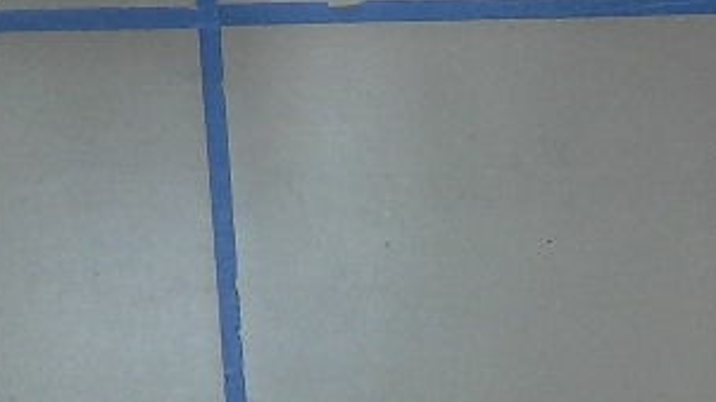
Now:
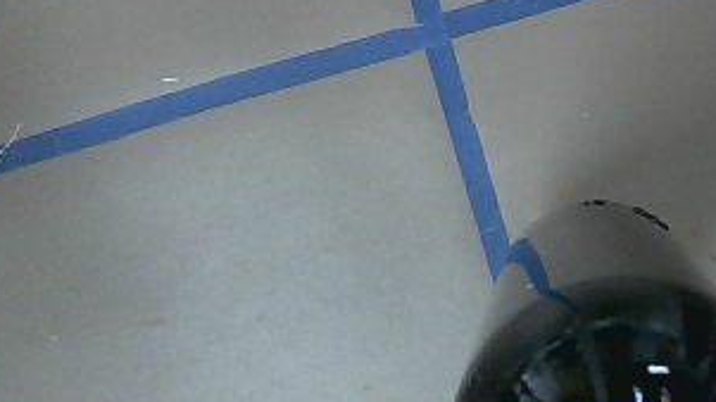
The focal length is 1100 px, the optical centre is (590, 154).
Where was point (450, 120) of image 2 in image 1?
[206, 87]
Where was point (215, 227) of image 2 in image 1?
[5, 121]
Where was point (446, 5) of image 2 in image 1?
out of view
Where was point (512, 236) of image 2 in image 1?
[235, 187]
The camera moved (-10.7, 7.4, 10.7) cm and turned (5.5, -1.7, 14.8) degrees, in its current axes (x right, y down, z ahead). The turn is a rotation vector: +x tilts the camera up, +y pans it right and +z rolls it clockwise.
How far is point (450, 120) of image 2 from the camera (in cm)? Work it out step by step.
In image 1: (206, 87)
Lens distortion: small
Corrected for the turn = (206, 87) rotated by (-5.5, 1.7, -14.8) degrees = (250, 287)
Parallax in x = 250 - 450 = -200 px
Pixels from centre = 250 - 590 = -340 px
Depth = (focal length * move right - pixels from centre * move ahead) / parallax = (1100 * (-10.7) - (-340) * 10.7) / (-200) = (-11770 - (-3638)) / (-200) = -8132 / (-200) = 40.7 cm
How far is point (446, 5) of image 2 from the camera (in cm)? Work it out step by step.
In image 1: out of view, so can't triangulate
Depth by eye: about 39.8 cm
